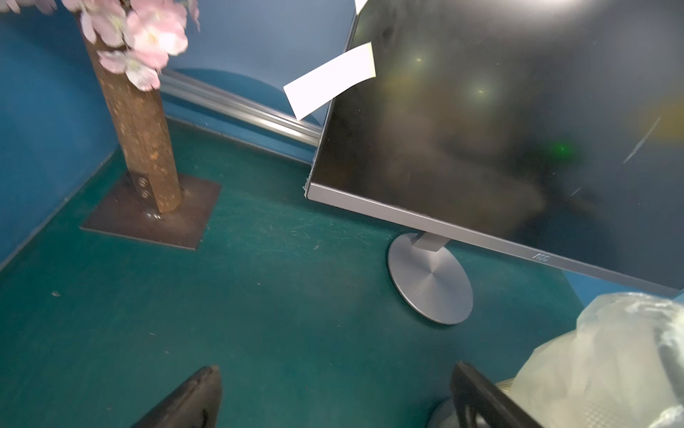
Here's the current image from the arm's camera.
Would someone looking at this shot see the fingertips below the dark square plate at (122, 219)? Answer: yes
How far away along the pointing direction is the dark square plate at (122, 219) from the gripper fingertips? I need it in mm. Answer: 250
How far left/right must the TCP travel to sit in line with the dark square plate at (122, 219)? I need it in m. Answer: left by 0.306
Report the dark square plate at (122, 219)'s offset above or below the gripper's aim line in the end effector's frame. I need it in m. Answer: down by 0.050
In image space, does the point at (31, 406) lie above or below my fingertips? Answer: below
